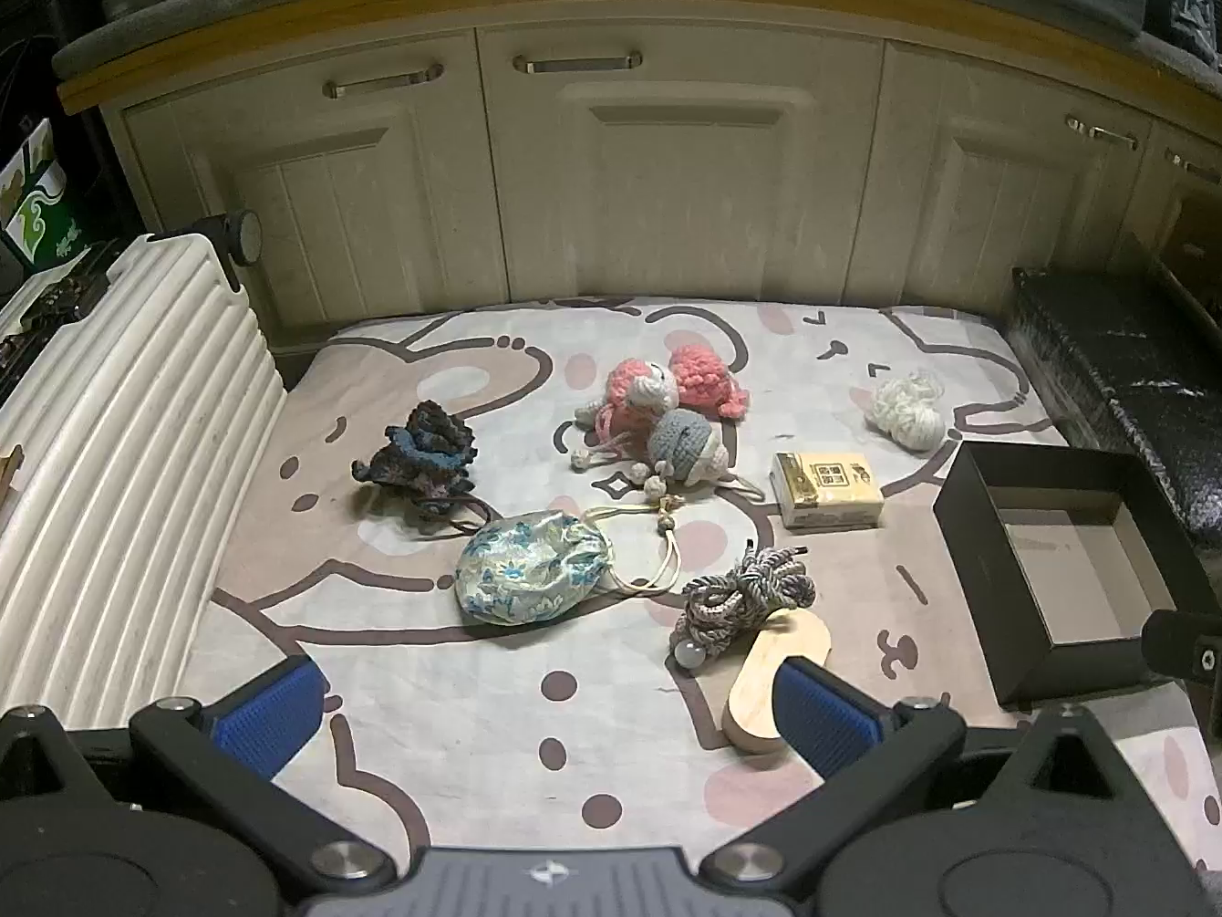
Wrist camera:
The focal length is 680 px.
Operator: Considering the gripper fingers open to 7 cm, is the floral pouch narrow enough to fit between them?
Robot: no
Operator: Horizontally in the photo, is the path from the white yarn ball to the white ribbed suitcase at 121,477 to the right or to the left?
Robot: left
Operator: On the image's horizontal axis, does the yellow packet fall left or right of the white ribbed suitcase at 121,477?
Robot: right
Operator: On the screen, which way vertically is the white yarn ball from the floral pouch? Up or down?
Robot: up
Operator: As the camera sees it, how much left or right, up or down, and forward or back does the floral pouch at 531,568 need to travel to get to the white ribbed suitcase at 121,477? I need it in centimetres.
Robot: left by 27.2 cm, up by 5.8 cm, back by 3.7 cm
